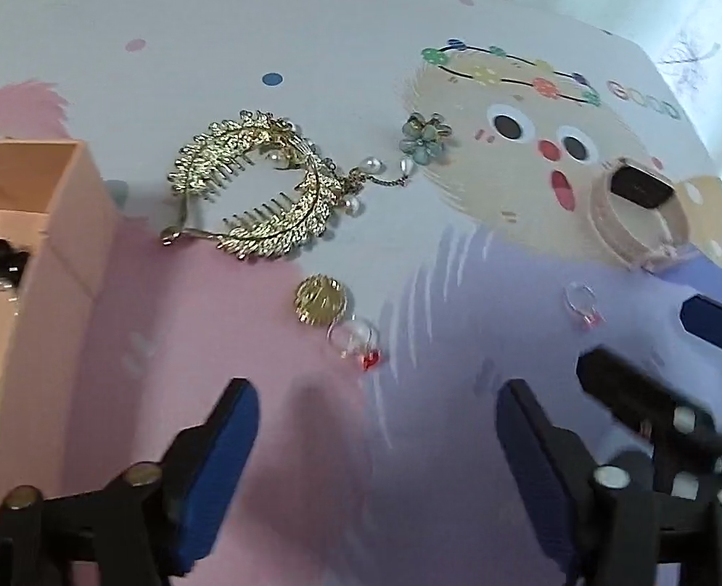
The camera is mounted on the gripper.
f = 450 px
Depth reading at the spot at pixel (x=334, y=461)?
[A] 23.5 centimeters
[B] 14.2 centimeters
B
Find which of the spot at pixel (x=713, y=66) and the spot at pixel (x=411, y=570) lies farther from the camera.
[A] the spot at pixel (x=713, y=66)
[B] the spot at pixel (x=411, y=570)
A
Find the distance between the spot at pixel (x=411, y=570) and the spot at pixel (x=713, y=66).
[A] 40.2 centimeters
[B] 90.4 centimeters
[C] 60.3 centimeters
A
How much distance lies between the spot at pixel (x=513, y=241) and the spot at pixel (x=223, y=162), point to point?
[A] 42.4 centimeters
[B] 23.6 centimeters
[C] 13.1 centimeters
C
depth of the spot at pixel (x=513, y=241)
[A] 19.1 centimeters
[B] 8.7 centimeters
A
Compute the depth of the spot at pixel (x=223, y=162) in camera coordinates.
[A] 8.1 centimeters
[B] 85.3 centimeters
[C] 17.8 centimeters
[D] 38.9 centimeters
C
